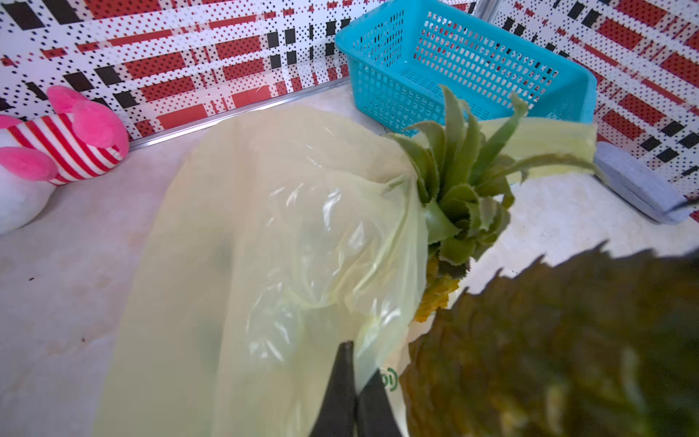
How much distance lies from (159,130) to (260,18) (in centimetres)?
22.8

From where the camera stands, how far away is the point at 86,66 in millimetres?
296

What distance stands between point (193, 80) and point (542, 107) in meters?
0.592

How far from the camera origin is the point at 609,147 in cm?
42.0

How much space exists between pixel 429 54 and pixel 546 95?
0.228m

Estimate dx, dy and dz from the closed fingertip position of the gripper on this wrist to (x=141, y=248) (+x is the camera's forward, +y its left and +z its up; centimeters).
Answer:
(18.4, 24.1, 1.6)

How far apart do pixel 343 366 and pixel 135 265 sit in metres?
0.304

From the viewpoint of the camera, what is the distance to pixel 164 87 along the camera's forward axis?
361mm

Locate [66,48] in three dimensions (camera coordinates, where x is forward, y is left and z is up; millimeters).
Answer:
(276, 324, 177)

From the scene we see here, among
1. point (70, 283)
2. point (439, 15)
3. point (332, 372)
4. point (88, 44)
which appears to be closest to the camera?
point (332, 372)

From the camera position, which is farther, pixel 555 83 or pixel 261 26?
pixel 555 83

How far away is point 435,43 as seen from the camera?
1.606 feet

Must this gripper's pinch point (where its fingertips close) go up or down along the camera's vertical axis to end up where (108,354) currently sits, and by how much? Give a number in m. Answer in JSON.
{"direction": "down", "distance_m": 0.071}

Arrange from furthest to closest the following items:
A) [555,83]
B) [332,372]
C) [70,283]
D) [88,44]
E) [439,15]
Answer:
[439,15] → [555,83] → [88,44] → [70,283] → [332,372]

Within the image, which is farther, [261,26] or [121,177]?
[261,26]

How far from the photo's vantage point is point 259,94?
45.1cm

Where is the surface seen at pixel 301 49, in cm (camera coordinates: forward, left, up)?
(44.1, 9.3, 28.0)

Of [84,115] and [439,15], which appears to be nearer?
[84,115]

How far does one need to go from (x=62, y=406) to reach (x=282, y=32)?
0.492m

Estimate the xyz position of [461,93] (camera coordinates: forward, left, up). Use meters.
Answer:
(0.501, -0.222, 0.235)

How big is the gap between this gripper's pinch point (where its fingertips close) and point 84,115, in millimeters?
364

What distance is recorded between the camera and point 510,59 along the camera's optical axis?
1.444 feet

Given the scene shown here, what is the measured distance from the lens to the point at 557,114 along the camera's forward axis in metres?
0.401

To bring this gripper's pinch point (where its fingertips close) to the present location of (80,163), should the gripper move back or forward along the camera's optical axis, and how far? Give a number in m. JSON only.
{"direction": "forward", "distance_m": 0.178}

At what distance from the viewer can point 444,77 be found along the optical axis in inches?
20.04

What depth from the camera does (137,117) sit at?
367 mm

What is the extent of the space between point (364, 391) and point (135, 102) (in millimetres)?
469
